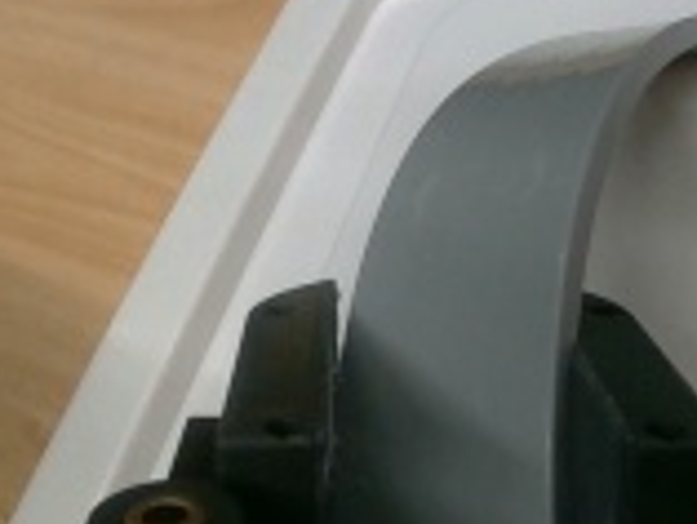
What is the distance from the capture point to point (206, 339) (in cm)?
19.0

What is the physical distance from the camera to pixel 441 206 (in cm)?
9.0

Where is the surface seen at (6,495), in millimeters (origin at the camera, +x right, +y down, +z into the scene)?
(-70, 48, 193)

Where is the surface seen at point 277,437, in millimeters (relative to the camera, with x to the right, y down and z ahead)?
(-6, 14, 76)

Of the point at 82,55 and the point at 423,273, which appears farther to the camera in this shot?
the point at 82,55

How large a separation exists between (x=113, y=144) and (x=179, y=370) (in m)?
0.07

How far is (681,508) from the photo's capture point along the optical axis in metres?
0.07

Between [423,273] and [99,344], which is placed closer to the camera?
[423,273]

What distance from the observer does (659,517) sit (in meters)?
0.07

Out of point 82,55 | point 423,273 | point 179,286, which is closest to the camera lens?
point 423,273

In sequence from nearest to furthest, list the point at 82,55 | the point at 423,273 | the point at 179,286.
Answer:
the point at 423,273, the point at 179,286, the point at 82,55

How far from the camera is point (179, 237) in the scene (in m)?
0.20

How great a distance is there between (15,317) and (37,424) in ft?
0.10

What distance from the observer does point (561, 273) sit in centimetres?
8.0

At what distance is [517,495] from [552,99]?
38mm

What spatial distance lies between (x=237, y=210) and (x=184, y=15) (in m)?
0.08

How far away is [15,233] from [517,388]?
180 millimetres

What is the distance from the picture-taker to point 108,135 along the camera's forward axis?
23.9cm

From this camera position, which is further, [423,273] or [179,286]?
[179,286]

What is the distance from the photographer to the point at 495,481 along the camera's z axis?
0.08m

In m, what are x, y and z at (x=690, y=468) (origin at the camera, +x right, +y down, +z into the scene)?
(0.025, 0.015, 0.071)

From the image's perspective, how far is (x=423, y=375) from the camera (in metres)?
0.09

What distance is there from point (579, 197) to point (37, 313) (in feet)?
0.53
